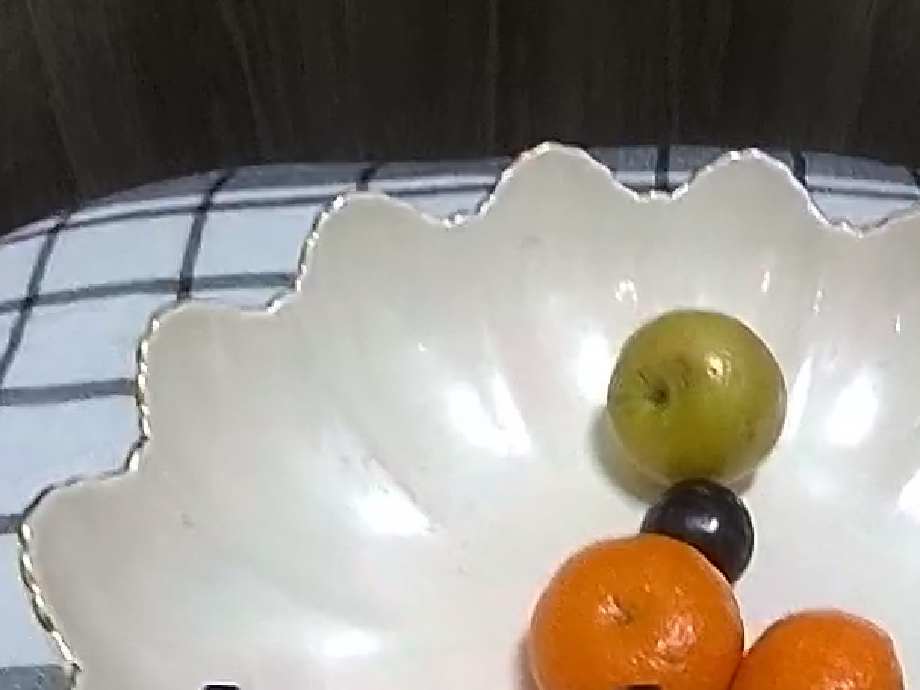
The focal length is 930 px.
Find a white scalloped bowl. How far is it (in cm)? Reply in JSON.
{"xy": [351, 491], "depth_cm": 24.1}
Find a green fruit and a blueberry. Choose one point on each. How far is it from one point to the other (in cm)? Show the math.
Green fruit: at (696, 389), depth ≈ 22.3 cm
Blueberry: at (696, 512), depth ≈ 21.6 cm
Gap across the image ≈ 3.0 cm
Depth gap = 22.3 - 21.6 = 0.7 cm
Straight-line distance = sqrt(gap across the image^2 + depth gap^2) = sqrt(3.0^2 + 0.7^2) = 3.1 cm
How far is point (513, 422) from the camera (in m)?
0.263
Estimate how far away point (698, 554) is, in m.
0.195
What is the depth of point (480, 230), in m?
0.256
